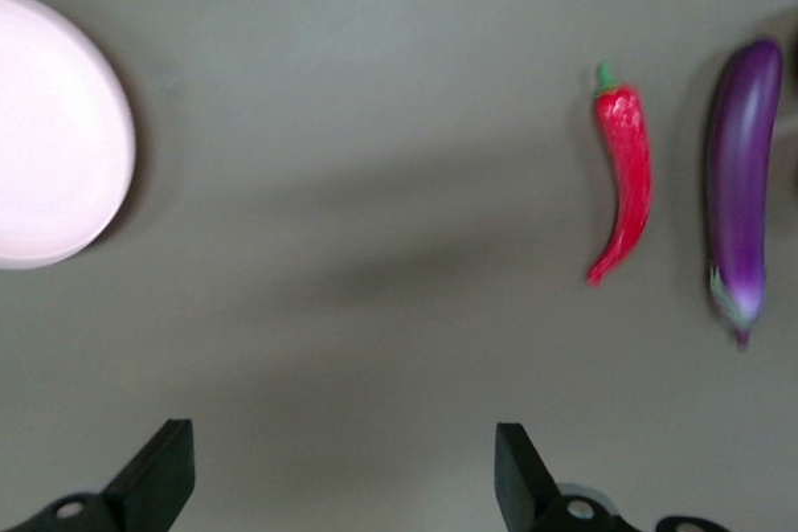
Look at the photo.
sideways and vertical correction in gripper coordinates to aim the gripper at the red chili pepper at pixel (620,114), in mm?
189 to the right / 135 up
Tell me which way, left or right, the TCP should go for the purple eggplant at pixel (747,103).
right
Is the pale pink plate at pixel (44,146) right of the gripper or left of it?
left
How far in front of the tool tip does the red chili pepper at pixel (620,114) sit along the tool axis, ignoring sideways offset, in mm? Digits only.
228
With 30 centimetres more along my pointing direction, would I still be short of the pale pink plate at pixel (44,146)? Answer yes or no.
no
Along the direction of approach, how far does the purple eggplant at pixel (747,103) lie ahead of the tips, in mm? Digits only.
217
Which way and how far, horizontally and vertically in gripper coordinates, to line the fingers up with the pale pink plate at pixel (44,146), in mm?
248 to the left / 113 up
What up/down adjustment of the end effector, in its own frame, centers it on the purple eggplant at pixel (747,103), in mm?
141 up
